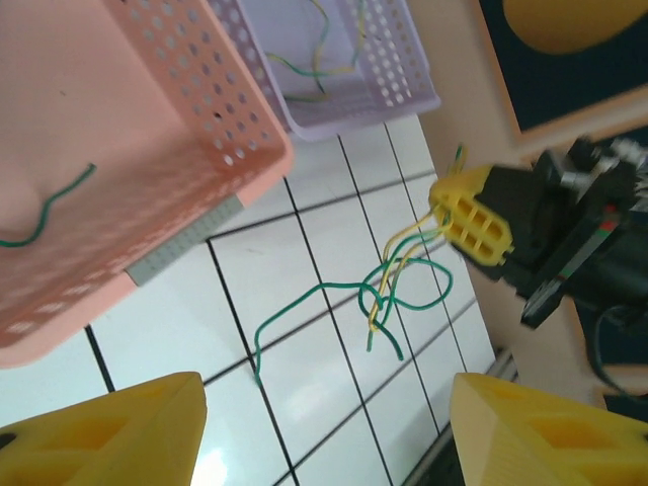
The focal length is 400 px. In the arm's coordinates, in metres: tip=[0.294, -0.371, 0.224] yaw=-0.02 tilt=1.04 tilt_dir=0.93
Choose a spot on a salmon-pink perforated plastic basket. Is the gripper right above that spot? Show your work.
Salmon-pink perforated plastic basket: pixel (138, 88)
Where the gripper would land: (78, 380)
Gap right in the picture ≈ 0.003 m
Gap up in the picture ≈ 0.206 m
Picture right, in the arm's axes = (cos(yaw), sin(yaw)) = (cos(-0.02), sin(-0.02)) = (1.000, -0.020)
Picture up, in the arm's axes = (-sin(yaw), cos(yaw)) = (0.020, 1.000)
Move = gap right · picture right + gap up · picture up = 0.003 · (1.000, -0.020) + 0.206 · (0.020, 1.000) = (0.007, 0.206) m
Goal = tip + move = (0.294, -0.371) + (0.007, 0.206) = (0.301, -0.165) m
Distance to move = √(0.007² + 0.206²) = 0.206 m
Lined up (within 0.02 m)? 0.206 ≥ 0.02, so no
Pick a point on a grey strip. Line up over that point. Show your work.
Grey strip: pixel (158, 258)
Where the gripper would land: (78, 380)
Gap right in the picture ≈ 0.006 m
Gap up in the picture ≈ 0.059 m
Picture right, in the arm's axes = (cos(yaw), sin(yaw)) = (cos(-0.02), sin(-0.02)) = (1.000, -0.020)
Picture up, in the arm's axes = (-sin(yaw), cos(yaw)) = (0.020, 1.000)
Move = gap right · picture right + gap up · picture up = 0.006 · (1.000, -0.020) + 0.059 · (0.020, 1.000) = (0.007, 0.059) m
Goal = tip + move = (0.294, -0.371) + (0.007, 0.059) = (0.301, -0.312) m
Distance to move = √(0.007² + 0.059²) = 0.059 m
Already lined up (within 0.02 m)? 0.059 ≥ 0.02, so no
